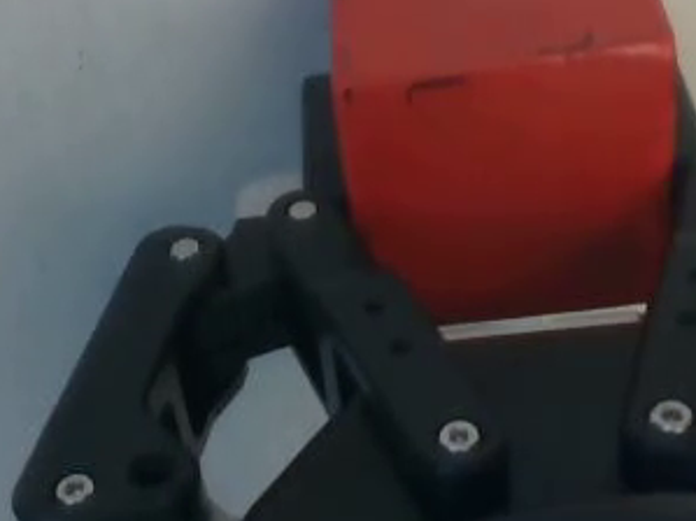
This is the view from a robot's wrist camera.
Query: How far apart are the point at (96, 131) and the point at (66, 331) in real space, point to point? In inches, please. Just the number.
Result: 2.1
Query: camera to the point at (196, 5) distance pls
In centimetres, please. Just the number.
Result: 26.9
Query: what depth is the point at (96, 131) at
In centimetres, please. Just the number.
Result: 28.6
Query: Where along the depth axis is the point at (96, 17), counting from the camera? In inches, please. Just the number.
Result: 10.6
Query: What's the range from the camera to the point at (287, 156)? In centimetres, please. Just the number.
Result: 29.0
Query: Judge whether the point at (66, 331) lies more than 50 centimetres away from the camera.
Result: no
